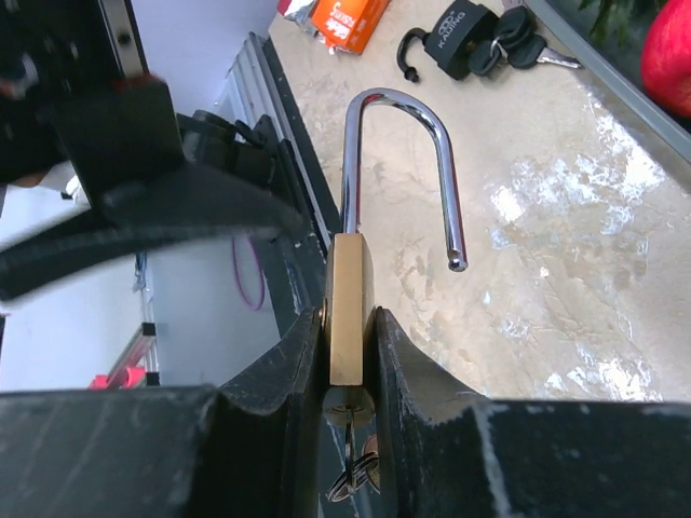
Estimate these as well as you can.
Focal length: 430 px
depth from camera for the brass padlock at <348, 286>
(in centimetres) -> About 11.7 cm from the camera.
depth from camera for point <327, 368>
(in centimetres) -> About 11.2 cm from the camera.
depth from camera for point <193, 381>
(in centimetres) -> About 68.8 cm from the camera.
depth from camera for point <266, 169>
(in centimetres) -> About 56.4 cm from the camera.
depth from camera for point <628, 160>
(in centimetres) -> About 26.9 cm from the camera.
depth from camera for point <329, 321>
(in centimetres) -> About 11.4 cm from the camera.
